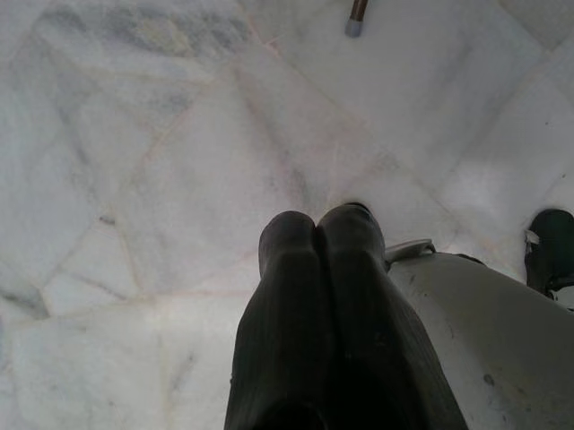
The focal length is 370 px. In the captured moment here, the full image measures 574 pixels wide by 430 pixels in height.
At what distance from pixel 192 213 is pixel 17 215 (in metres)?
0.35

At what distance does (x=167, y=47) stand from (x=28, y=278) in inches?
19.97

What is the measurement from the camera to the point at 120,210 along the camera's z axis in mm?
675

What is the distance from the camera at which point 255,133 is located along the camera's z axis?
63.0 centimetres

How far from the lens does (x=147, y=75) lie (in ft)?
2.11

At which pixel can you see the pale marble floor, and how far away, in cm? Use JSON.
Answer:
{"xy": [135, 180], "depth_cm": 66.6}

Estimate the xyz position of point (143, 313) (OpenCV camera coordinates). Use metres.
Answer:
(-0.273, 0.181, 0.687)

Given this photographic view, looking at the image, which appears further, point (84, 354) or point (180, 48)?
point (84, 354)

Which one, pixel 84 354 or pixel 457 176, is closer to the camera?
pixel 457 176

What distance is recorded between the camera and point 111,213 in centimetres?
67.8

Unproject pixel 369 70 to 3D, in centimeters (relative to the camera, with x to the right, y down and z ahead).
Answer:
(12.5, -23.5, 60.3)

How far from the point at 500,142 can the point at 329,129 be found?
27.1 centimetres

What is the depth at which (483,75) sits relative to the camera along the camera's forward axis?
588 millimetres

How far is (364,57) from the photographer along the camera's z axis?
60.3 centimetres

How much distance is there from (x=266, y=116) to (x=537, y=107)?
42.8 centimetres

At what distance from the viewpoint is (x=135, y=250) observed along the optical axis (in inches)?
26.69

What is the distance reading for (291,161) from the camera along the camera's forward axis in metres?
0.63
